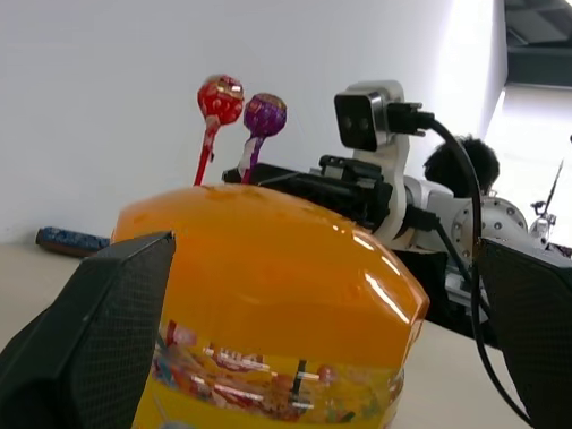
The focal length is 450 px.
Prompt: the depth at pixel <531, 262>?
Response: I'd say 78 mm.

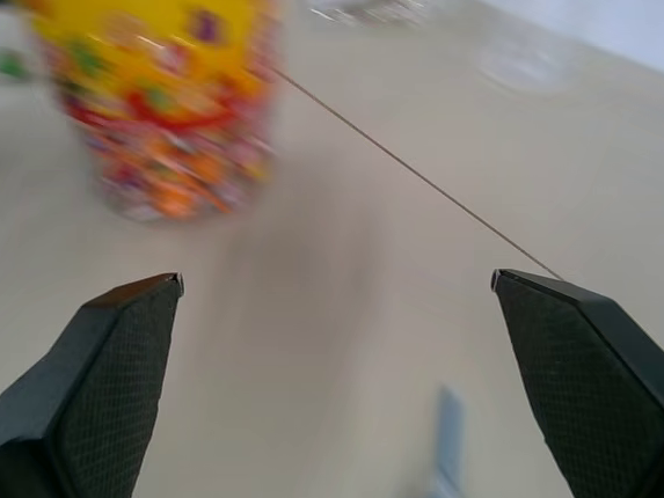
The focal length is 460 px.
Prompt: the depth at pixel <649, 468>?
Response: I'd say 60 mm.

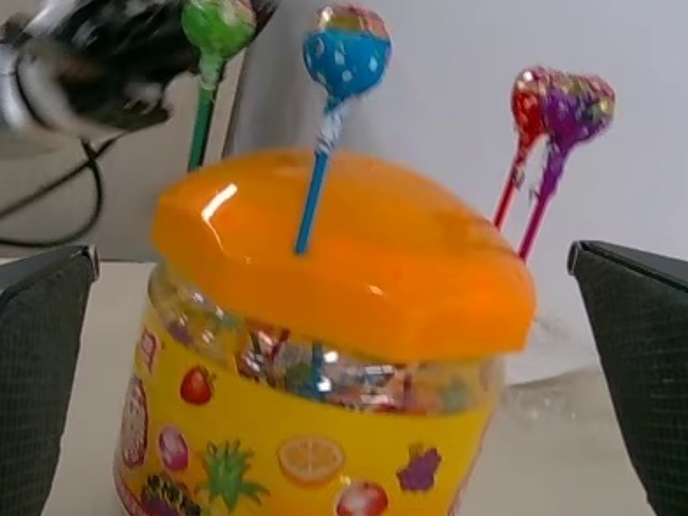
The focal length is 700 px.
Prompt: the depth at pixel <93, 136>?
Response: I'd say 335 mm.

